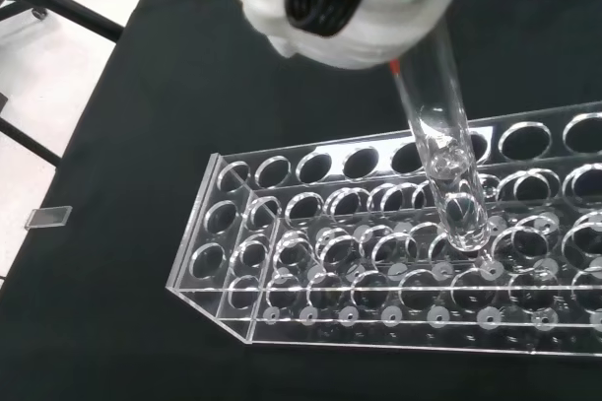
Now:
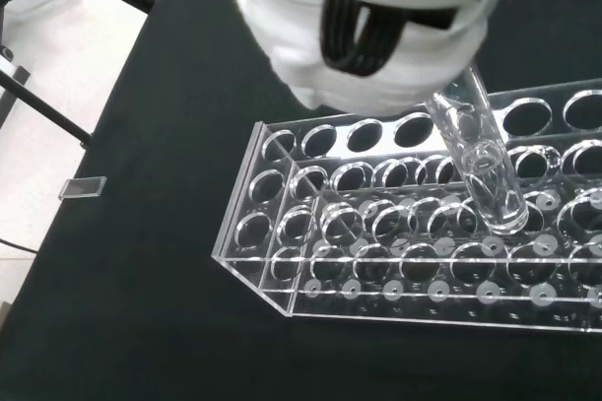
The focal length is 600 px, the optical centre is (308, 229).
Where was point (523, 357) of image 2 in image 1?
[472, 380]
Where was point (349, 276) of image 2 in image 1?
[305, 303]
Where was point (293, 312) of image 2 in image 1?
[252, 340]
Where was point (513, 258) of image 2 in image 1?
[457, 285]
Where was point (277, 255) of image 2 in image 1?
[233, 285]
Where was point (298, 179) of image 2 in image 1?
[254, 209]
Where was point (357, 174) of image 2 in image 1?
[311, 203]
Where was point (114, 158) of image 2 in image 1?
[80, 187]
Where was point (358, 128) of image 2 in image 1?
[309, 159]
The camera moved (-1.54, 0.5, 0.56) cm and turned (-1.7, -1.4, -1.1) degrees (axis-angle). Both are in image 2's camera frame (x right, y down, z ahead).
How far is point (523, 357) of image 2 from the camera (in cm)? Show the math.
Match in image 1: (472, 380)
Lens distortion: small
Corrected for the turn = (472, 380) rotated by (1.7, 1.4, 1.1) degrees = (484, 365)
Parallax in x = 484 − 523 = -39 px
Pixels from centre = 484 − 308 = 176 px
Depth = (focal length × move right − pixels from centre × move ahead) ÷ parallax = (600 × (-1.54) − 176 × 0.56) ÷ (-39) = (-924 − 98.56) ÷ (-39) = -1022.56 ÷ (-39) = 26.2 cm
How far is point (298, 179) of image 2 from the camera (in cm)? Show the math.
Match in image 1: (254, 209)
Lens distortion: small
Corrected for the turn = (254, 209) rotated by (1.7, 1.4, 1.1) degrees = (269, 190)
Parallax in x = 269 − 298 = -29 px
Pixels from centre = 269 − 308 = -39 px
Depth = (focal length × move right − pixels from centre × move ahead) ÷ parallax = (600 × (-1.54) − (-39) × 0.56) ÷ (-29) = (-924 − (-21.84)) ÷ (-29) = -902.16 ÷ (-29) = 31.1 cm
